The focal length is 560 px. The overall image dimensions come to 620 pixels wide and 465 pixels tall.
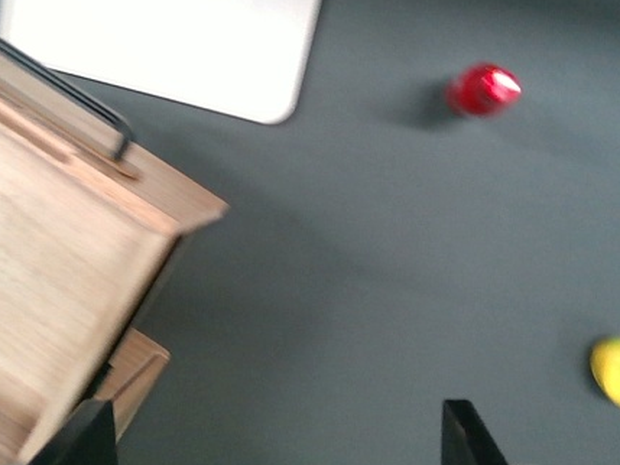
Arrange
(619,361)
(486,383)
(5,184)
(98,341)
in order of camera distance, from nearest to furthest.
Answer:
(98,341), (5,184), (619,361), (486,383)

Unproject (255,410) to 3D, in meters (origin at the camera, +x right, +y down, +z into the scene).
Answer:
(-0.074, 0.241, 0.755)

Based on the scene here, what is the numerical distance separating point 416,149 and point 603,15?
0.256 metres

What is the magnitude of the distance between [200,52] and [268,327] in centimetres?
35.6

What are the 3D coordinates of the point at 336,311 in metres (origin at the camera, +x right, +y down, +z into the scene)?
(0.033, 0.101, 0.718)

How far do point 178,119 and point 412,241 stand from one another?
0.328 m

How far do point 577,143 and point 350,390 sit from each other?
1.365ft

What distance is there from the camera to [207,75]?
67.5 centimetres

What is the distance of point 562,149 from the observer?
653mm

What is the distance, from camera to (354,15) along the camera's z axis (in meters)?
0.646

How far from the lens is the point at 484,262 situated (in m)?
0.687

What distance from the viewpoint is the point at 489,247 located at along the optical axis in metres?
0.684

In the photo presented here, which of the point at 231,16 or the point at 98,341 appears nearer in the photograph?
the point at 98,341

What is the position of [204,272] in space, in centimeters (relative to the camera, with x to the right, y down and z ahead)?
(-13.7, 5.1, 72.4)

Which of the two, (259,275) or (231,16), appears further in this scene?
(259,275)

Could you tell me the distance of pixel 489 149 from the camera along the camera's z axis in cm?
66.2

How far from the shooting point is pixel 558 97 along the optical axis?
2.110 feet

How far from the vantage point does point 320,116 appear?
67.3cm

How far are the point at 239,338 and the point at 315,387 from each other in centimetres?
12.0

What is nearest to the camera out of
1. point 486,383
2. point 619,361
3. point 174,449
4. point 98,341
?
point 98,341

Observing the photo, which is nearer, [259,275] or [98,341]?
[98,341]

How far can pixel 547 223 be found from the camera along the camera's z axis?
26.43 inches

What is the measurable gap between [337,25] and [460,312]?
0.383 m
